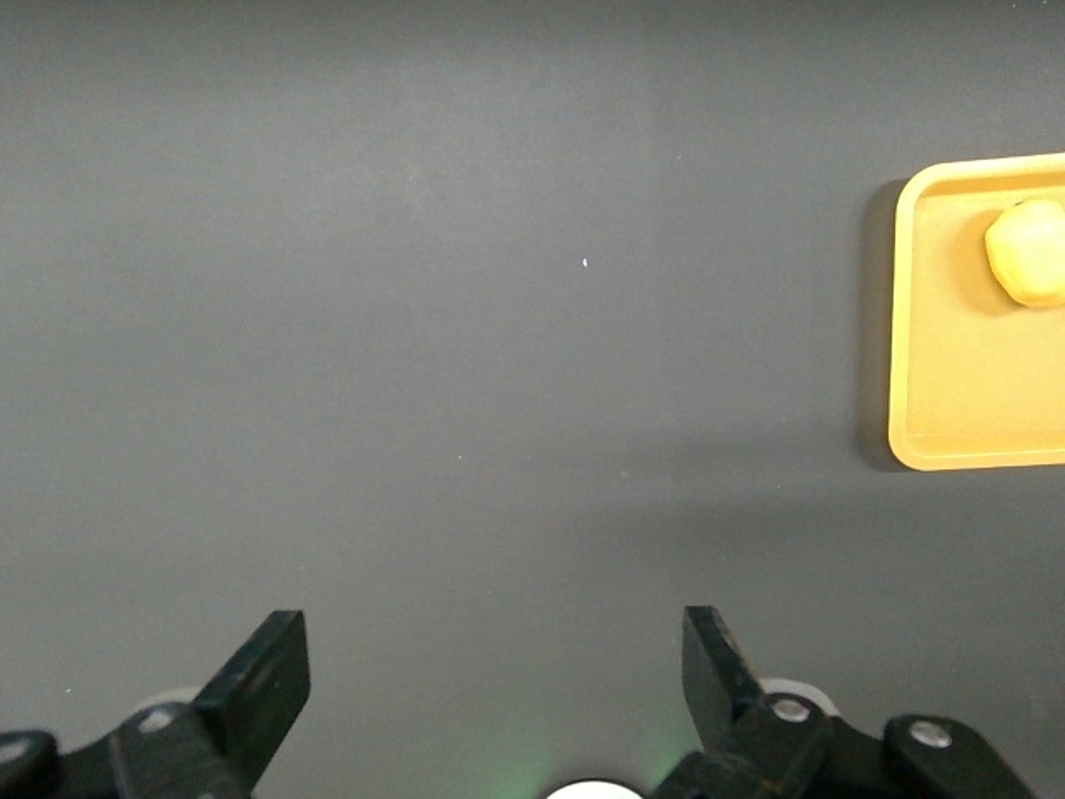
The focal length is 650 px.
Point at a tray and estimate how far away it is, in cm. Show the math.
Pixel: (977, 358)
Edges: (976, 162), (976, 466)
Size in the image = 466 − 162 = 304 px
Physical size ≈ 26.3 cm
Depth = focal length × physical size ÷ size in the image = 650 × 26.3 ÷ 304 = 56.2 cm
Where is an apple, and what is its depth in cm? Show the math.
Pixel: (1025, 237)
Edges: (1025, 200), (1025, 305)
Size in the image = 305 − 200 = 105 px
Physical size ≈ 8.7 cm
Depth = focal length × physical size ÷ size in the image = 650 × 8.7 ÷ 105 = 53.9 cm
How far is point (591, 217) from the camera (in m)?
0.580
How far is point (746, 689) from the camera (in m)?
0.115
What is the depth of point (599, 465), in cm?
62.5
